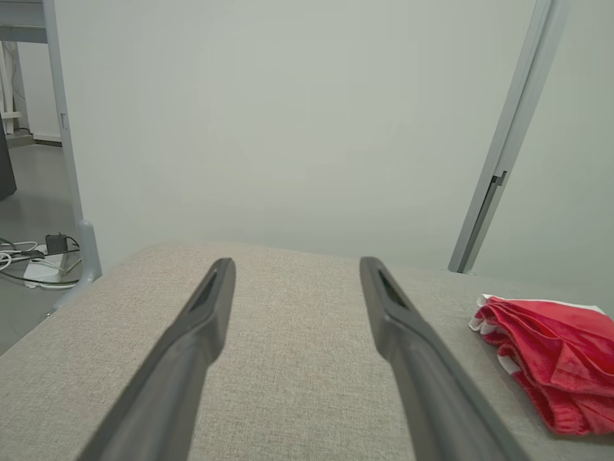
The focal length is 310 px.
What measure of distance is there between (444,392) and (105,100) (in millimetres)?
864

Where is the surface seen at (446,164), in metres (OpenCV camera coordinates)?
(0.313, -0.148, 0.715)

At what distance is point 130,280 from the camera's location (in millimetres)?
389

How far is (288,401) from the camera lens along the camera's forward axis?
0.238 m

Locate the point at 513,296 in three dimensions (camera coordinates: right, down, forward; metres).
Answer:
(0.293, 0.094, 0.440)

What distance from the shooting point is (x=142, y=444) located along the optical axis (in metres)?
0.049

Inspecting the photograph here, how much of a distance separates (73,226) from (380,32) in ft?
4.630

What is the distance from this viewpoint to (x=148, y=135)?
725mm

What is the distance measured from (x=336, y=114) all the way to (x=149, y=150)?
1.439ft

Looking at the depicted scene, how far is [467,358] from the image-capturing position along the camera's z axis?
300 millimetres

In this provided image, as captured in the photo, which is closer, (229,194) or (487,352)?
(487,352)

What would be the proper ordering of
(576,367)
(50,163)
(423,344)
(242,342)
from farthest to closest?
(50,163)
(242,342)
(576,367)
(423,344)

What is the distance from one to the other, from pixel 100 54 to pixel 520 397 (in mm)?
908

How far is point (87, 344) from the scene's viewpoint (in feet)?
0.915

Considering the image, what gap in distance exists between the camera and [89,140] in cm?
73.6

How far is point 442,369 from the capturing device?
0.207 ft

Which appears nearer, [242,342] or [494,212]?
[242,342]

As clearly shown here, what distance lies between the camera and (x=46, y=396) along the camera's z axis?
0.226m

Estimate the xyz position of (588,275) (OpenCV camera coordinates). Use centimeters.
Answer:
(73.0, 11.7, 79.5)

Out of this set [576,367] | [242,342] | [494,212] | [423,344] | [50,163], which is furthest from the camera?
[50,163]

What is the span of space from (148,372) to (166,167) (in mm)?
773

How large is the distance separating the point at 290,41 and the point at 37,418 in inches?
27.23
